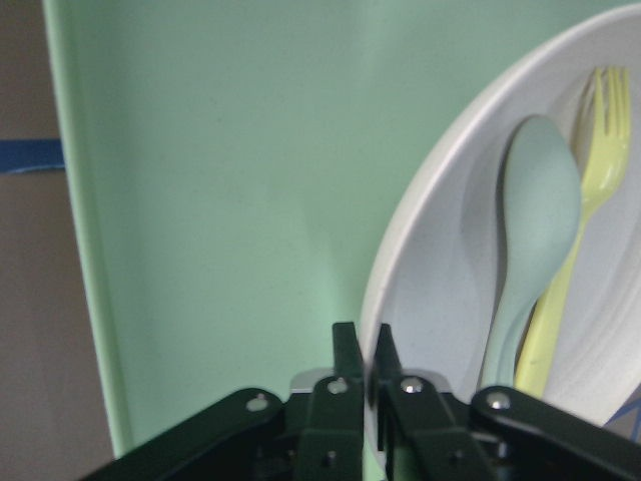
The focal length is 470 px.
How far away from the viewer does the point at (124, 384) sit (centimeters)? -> about 16.9 centimeters
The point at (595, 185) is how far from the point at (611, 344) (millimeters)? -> about 102 millimeters
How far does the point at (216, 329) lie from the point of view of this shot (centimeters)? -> about 18.2 centimeters
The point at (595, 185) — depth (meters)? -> about 0.193 meters
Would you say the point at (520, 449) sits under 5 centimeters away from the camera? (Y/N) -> N
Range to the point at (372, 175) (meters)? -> about 0.200 meters
